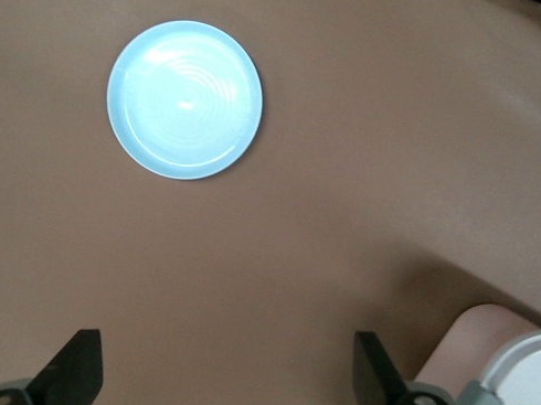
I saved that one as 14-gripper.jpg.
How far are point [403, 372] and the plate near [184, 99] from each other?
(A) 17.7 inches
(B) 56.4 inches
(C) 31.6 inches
A
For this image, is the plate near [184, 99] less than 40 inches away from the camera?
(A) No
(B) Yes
B
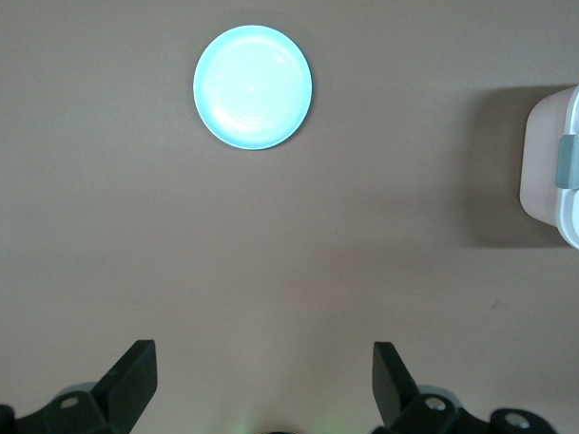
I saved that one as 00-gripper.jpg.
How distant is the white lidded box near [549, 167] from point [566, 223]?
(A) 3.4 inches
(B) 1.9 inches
A
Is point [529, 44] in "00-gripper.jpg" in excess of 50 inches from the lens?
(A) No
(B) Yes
A
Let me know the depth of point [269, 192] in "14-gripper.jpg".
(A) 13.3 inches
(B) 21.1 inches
B
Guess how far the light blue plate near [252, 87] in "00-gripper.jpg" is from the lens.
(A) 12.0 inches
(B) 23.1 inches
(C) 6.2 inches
B
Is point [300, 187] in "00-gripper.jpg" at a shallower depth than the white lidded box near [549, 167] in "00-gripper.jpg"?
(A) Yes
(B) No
B
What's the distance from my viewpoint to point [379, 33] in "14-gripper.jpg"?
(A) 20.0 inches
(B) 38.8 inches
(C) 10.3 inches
A
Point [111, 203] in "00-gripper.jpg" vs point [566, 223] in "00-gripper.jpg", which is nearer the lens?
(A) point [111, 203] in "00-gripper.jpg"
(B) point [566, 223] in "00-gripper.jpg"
B
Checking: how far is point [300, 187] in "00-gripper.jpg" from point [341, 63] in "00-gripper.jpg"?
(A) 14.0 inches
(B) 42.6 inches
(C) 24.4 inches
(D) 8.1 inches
D
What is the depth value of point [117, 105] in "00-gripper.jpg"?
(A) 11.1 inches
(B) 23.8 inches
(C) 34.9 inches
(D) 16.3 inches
B
